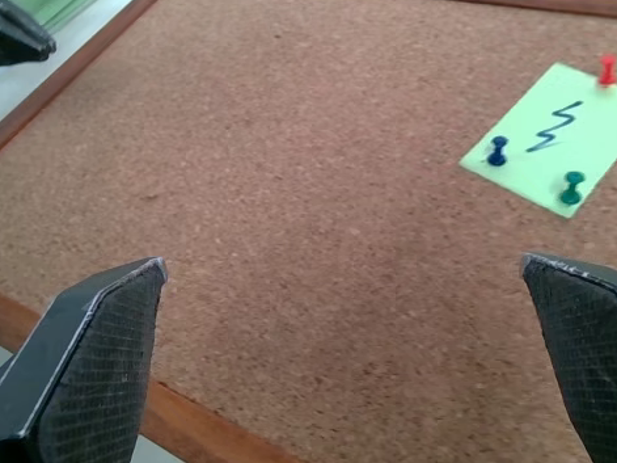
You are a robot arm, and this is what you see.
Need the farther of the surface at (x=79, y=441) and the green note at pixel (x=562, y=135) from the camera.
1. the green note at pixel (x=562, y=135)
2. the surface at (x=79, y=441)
1. the green note at pixel (x=562, y=135)
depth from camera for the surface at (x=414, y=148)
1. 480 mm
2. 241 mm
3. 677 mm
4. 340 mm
2. 241 mm
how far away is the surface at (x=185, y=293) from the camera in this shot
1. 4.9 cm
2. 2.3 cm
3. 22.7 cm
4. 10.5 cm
3. 22.7 cm
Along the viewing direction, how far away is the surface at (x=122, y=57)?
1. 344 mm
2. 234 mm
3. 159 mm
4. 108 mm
1. 344 mm
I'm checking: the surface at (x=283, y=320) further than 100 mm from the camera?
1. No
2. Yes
2. Yes
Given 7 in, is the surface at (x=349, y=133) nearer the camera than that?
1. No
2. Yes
1. No
